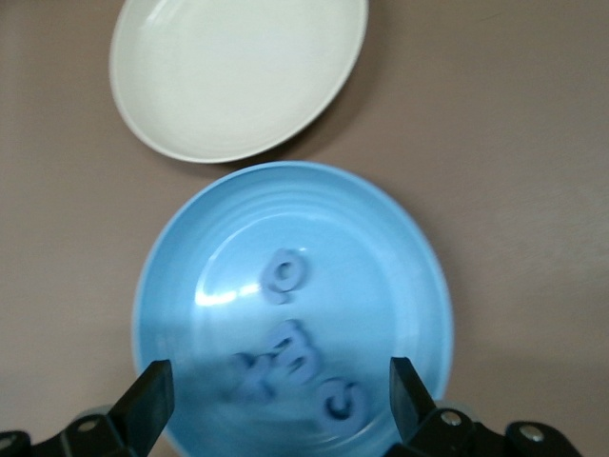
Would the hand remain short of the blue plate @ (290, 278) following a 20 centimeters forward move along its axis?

no

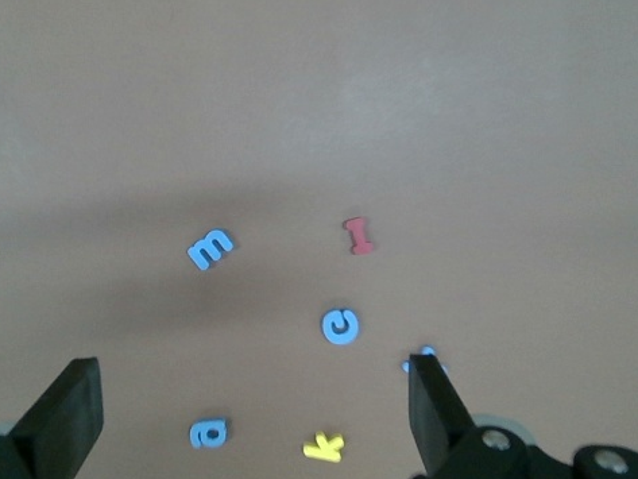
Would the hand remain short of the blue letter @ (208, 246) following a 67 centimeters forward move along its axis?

no

